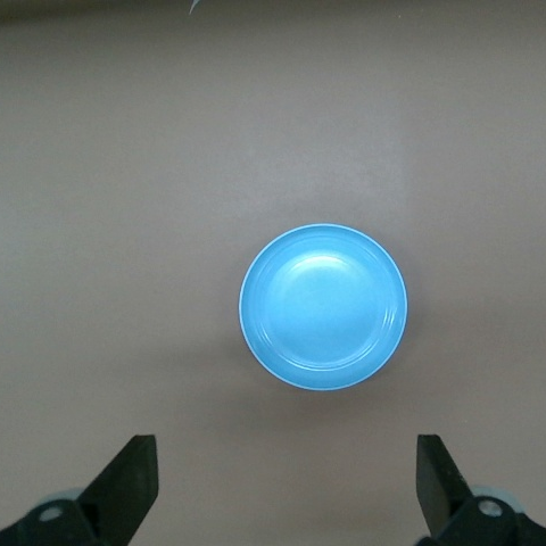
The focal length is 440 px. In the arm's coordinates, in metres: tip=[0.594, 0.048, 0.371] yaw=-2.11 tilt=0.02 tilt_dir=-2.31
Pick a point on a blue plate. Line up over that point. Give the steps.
Blue plate: at (324, 292)
Spot straight below the gripper: (303, 301)
Offset right in the picture ≈ 0.027 m
Offset up in the picture ≈ 0.010 m
Picture right, in the arm's axes = (cos(yaw), sin(yaw)) = (cos(-2.11), sin(-2.11)) = (-0.513, -0.858)
Picture up, in the arm's axes = (-sin(yaw), cos(yaw)) = (0.858, -0.513)
Move = offset right × picture right + offset up × picture up = 0.027 × (-0.513, -0.858) + 0.010 × (0.858, -0.513) = (-0.005, -0.028) m
Goal = tip + move = (0.594, 0.048) + (-0.005, -0.028) = (0.589, 0.020) m
Length of the move = √((-0.005)² + (-0.028)²) = 0.028 m
Lined up to begin with (within 0.02 m)? 0.028 ≥ 0.02, so no
